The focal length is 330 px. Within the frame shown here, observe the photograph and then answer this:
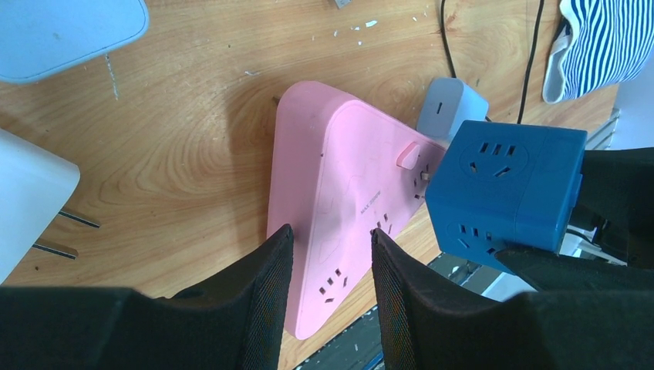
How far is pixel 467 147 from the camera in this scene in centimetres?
17.4

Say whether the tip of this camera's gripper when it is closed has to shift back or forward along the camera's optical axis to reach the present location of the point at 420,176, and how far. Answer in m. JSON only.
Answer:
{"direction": "forward", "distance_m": 0.045}

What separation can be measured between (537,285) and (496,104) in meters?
0.206

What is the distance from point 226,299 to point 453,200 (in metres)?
0.122

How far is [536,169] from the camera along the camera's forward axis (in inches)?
5.90

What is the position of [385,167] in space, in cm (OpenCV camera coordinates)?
(2.5, -1.0, 16.0)

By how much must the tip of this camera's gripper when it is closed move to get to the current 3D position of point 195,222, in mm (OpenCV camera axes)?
(-64, -3, 7)

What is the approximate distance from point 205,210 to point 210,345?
0.112 m

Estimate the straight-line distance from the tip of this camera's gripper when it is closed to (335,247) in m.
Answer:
0.012

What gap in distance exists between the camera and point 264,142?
16.6 centimetres

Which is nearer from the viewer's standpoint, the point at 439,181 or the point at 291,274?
the point at 291,274

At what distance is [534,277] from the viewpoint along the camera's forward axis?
0.148 metres

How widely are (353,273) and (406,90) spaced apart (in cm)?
12.4

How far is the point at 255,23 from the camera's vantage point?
0.477 ft

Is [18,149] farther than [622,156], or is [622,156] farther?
[622,156]

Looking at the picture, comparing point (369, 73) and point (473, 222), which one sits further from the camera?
point (369, 73)

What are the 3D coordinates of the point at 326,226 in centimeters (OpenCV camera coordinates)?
(-0.3, 1.6, 14.5)

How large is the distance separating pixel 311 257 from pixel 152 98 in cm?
9.2

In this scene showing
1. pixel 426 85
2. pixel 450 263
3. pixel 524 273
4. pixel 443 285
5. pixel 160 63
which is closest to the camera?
pixel 443 285

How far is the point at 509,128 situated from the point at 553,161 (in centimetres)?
2.9

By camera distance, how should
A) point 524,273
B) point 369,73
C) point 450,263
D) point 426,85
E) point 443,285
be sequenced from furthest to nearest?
point 450,263, point 426,85, point 369,73, point 524,273, point 443,285

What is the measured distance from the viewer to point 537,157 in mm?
153

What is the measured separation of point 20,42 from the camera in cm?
8.3

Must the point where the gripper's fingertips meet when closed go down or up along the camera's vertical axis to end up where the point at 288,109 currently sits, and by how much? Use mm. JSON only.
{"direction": "up", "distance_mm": 49}

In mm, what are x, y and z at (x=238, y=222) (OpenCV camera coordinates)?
(-48, 17, 171)

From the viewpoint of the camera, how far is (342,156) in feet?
0.433

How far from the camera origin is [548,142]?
156mm
